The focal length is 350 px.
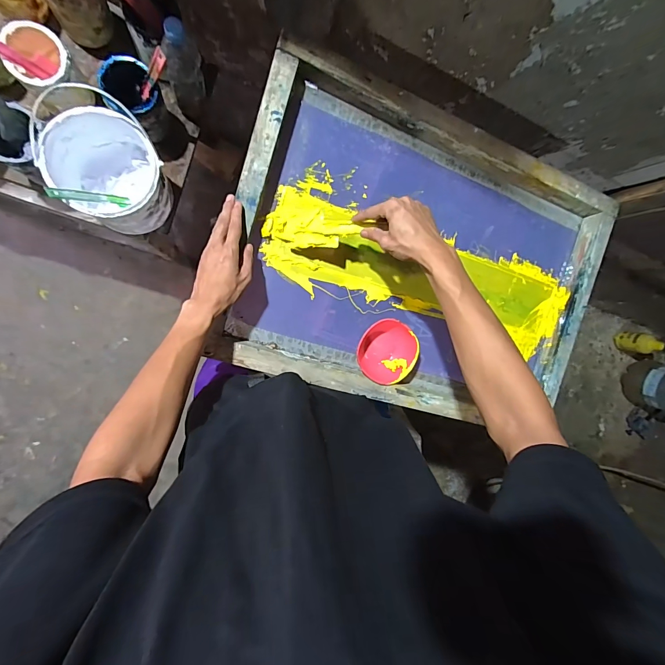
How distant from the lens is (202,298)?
49.5cm

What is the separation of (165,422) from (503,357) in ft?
1.30

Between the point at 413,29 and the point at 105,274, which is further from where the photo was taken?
the point at 105,274

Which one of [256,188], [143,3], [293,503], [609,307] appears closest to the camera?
[293,503]

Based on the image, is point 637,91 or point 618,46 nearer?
point 618,46

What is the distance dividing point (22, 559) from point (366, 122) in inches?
27.79

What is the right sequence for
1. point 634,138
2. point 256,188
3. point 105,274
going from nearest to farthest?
point 256,188 → point 634,138 → point 105,274

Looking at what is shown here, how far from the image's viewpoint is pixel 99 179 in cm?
76.8

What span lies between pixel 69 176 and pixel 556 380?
1101 mm

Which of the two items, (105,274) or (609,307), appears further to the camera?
(609,307)

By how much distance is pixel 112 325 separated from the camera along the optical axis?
130.2cm

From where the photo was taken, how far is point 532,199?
0.71 m

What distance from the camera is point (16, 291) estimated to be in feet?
4.10

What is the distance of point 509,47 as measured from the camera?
2.234 ft

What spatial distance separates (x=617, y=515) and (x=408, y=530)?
0.17m

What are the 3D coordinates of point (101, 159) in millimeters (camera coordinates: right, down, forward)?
(-515, -385, 768)

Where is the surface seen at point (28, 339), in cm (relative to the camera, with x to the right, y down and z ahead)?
(-112.2, 2.7, 127.3)

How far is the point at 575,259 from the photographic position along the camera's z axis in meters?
0.74

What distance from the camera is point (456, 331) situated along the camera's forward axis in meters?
0.44

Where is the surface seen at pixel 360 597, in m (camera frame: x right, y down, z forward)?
(0.016, 0.152, 0.198)

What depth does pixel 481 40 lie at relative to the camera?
0.69m

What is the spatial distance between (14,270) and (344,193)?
1.31 m

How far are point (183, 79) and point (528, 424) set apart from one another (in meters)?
0.84
